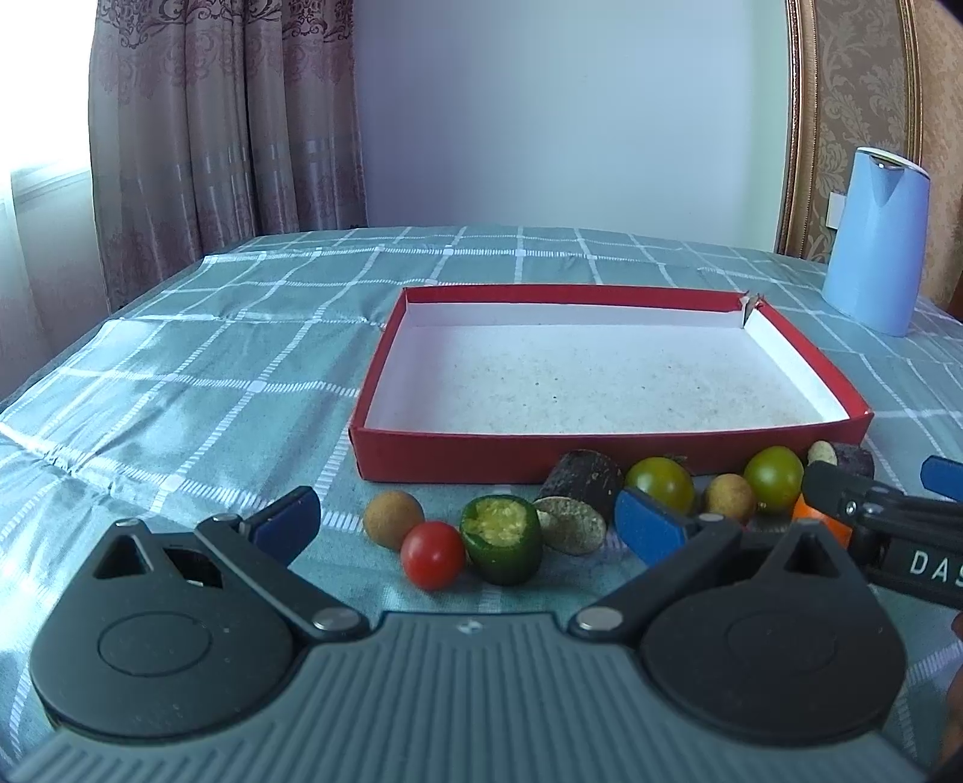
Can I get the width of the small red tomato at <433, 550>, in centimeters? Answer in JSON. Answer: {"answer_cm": 2.5}
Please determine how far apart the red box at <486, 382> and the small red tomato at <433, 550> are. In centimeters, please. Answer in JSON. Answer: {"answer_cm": 15.2}
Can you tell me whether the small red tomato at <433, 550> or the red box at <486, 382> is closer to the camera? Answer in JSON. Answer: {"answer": "small red tomato"}
